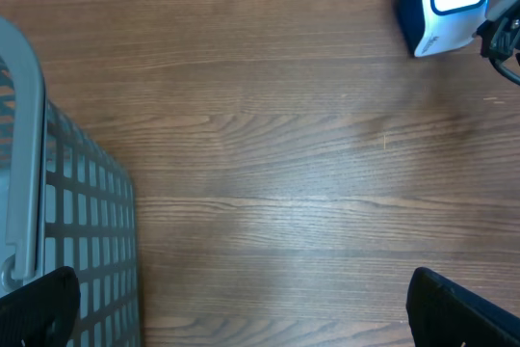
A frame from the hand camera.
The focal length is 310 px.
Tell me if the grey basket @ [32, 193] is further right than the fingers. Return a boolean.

false

